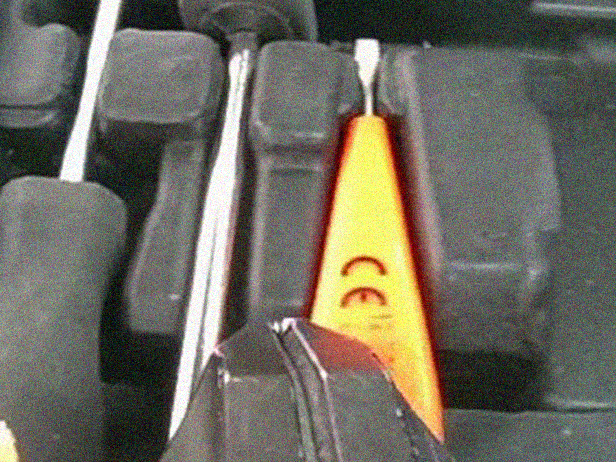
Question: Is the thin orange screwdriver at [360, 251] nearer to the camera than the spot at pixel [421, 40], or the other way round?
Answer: The thin orange screwdriver at [360, 251]

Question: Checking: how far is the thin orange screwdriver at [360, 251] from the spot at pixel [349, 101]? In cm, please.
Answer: 2.7 cm

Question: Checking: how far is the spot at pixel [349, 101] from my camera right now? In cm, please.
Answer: 12.9 cm

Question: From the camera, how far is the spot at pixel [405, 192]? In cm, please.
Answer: 12.3 cm

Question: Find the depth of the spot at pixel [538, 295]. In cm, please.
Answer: 11.2 cm

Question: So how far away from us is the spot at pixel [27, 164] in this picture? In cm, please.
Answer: 12.6 cm

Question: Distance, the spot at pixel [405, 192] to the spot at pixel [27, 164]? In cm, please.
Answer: 5.6 cm

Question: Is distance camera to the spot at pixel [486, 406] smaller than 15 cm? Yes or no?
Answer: Yes

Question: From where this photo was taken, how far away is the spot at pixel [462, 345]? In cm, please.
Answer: 11.2 cm

